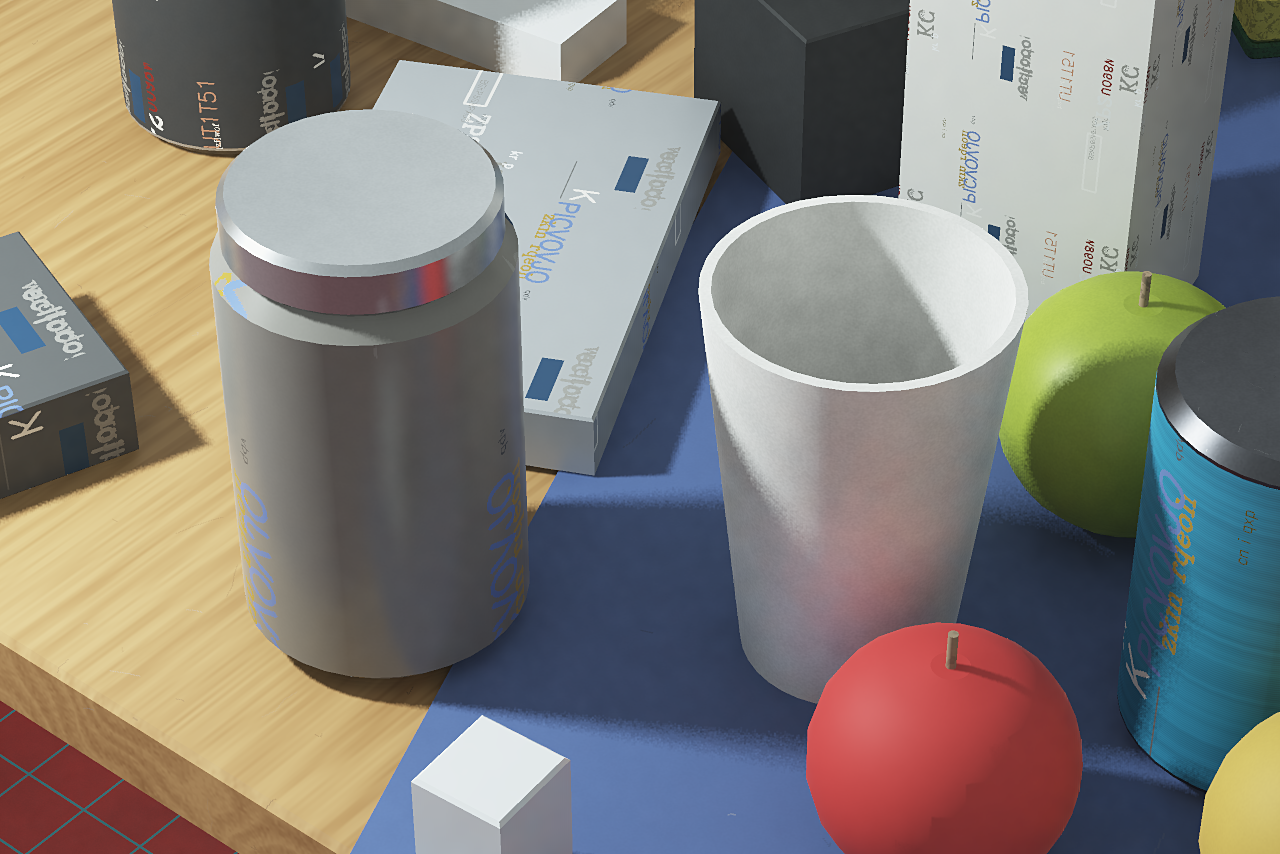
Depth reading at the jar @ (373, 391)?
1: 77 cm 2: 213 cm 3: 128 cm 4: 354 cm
1
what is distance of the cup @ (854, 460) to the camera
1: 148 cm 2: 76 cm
2
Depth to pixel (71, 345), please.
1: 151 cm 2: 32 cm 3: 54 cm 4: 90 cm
4
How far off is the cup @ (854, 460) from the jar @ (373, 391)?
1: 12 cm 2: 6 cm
1
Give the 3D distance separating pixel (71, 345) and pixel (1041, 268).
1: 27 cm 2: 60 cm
1
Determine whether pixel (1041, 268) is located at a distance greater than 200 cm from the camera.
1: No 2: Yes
1
